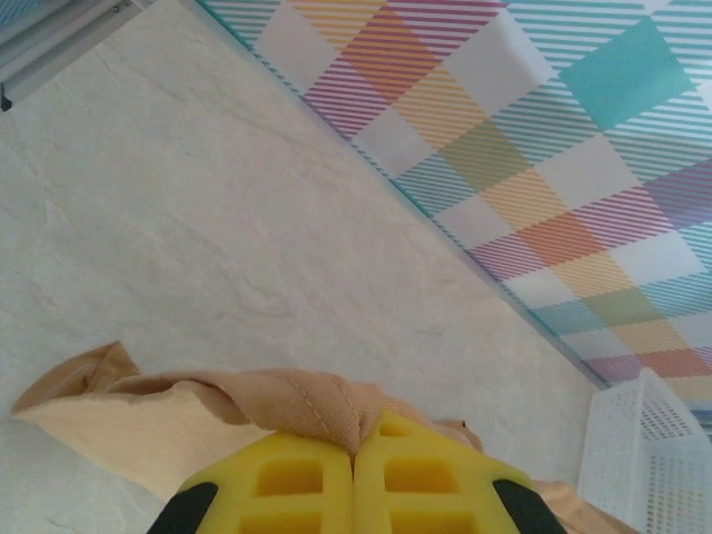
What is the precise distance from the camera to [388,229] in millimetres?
606

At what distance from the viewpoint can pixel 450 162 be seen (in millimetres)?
592

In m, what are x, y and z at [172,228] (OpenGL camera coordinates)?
(-0.177, 0.040, -0.435)

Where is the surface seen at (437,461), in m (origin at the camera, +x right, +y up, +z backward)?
(0.014, -0.031, -0.070)

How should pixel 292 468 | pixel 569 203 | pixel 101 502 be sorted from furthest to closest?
pixel 569 203
pixel 101 502
pixel 292 468

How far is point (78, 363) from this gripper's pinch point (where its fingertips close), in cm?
34.7

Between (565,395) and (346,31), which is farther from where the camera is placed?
(565,395)

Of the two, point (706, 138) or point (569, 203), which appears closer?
point (706, 138)

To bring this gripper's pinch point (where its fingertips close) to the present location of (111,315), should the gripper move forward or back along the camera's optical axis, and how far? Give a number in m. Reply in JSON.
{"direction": "forward", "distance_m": 0.292}

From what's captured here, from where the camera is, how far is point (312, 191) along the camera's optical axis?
547 millimetres

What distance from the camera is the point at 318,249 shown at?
53.1 cm

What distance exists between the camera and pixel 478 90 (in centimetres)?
49.7

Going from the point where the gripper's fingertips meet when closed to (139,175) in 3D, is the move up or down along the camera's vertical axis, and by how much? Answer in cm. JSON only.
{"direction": "up", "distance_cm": 12.8}

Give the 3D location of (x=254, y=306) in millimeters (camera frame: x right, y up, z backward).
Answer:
(-101, -40, -464)

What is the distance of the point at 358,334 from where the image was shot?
1.745 ft

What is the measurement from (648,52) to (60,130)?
552 mm

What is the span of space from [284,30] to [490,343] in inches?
20.49

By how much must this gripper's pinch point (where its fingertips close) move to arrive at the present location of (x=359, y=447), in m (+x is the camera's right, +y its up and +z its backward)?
(0.001, 0.005, 0.020)

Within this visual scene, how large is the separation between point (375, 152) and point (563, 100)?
251 millimetres

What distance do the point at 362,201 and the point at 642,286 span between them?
0.429 meters

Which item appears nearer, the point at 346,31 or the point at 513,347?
the point at 346,31

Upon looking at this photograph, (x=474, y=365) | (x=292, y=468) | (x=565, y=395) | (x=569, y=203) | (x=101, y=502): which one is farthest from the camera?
(x=565, y=395)

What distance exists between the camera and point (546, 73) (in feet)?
1.490

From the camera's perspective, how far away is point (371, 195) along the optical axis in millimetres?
604

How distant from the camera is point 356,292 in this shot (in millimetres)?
548

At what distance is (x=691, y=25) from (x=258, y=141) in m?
0.435

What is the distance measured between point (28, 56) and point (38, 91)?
0.055 metres
